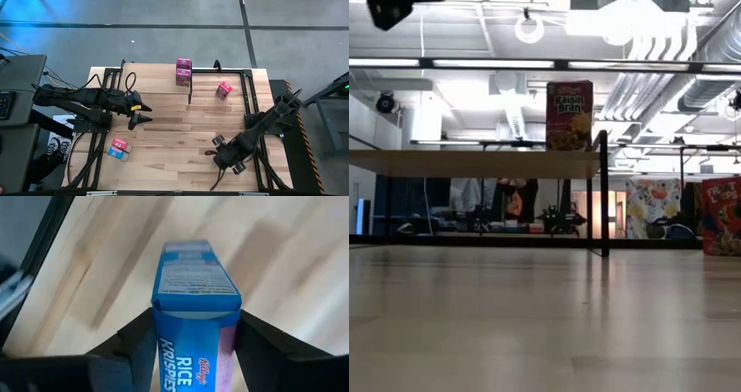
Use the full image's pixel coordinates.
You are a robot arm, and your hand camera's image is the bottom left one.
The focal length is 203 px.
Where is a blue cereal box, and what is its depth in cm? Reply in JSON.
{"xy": [194, 294], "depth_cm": 8.8}
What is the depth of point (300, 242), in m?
0.22
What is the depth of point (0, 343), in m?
0.26
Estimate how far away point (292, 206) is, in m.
0.21
